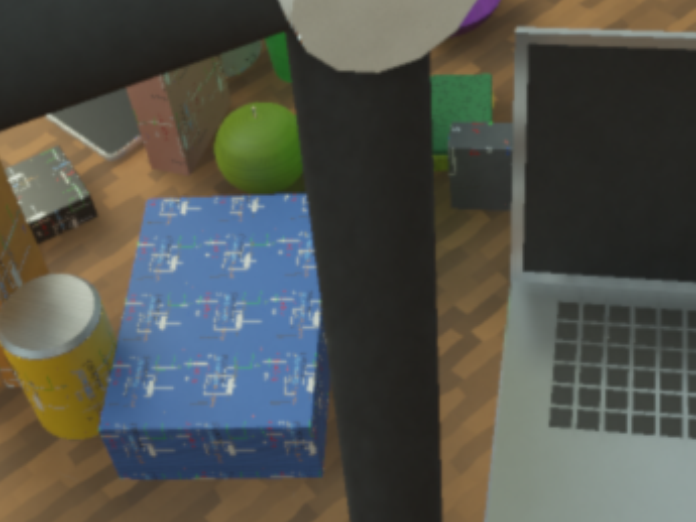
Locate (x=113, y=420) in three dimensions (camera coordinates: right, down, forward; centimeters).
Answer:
(-15.9, 10.8, 87.6)

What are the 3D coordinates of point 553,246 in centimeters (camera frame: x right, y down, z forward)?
(15.5, -1.1, 96.2)

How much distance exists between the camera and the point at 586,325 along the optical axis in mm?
951

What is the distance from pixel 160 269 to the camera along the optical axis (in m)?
0.96

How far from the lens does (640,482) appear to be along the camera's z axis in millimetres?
864

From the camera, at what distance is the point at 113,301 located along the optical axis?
1.03m

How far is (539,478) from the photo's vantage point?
874 mm

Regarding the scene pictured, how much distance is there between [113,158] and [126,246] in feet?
0.34

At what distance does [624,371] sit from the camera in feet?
3.02

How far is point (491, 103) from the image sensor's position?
1.10 metres

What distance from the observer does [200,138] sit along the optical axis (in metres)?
1.12
